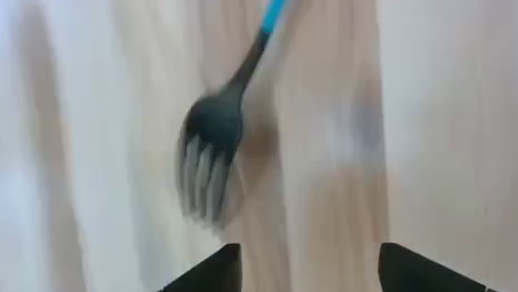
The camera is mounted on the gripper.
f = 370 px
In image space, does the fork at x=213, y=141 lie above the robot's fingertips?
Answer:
Yes
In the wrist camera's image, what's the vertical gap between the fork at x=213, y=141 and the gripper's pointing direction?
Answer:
Up: 0.022 metres
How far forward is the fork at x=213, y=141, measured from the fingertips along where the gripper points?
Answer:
0.064 metres
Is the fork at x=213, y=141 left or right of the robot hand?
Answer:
Left
